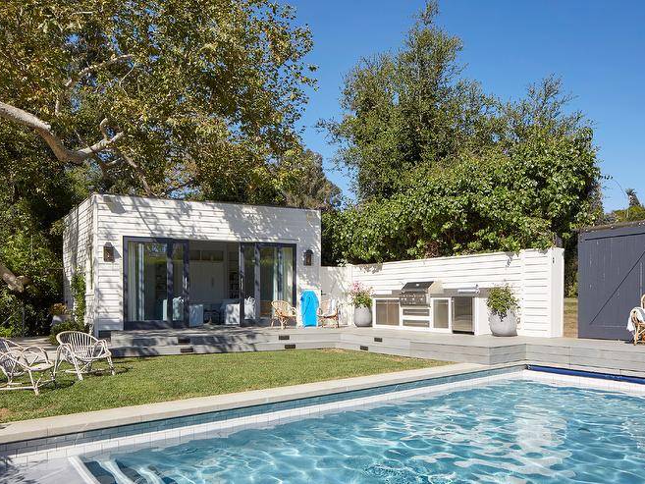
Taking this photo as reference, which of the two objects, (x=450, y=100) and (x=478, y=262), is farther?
(x=450, y=100)

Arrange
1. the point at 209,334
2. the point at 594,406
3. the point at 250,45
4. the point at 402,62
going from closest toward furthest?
the point at 594,406
the point at 209,334
the point at 250,45
the point at 402,62

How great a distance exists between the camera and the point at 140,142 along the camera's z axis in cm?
1293

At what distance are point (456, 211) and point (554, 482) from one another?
8.32 meters

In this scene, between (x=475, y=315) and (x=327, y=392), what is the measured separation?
5.86 metres

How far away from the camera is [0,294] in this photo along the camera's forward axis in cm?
1621

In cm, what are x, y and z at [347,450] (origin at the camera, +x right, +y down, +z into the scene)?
(26, 220, 561)

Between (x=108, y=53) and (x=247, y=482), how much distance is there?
542 inches

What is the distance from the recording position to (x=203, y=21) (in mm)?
12859

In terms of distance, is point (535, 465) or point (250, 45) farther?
point (250, 45)

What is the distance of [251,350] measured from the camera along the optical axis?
11.5 metres

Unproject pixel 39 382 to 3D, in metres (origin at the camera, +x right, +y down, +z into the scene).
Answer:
(-3.82, 1.90, 7.17)

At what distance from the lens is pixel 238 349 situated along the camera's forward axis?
1146cm

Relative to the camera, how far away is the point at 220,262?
1610cm

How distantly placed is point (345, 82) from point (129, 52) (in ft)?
35.0

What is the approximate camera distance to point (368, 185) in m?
19.9

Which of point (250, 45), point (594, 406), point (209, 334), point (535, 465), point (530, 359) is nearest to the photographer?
point (535, 465)

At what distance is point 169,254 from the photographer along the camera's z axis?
1361 centimetres

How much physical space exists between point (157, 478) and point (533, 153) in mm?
10026

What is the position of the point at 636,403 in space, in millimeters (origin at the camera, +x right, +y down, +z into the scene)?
(4307, 2221, 7254)

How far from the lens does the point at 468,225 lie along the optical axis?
41.6ft

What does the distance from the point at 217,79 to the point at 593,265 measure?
968 centimetres

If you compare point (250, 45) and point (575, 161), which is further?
point (250, 45)
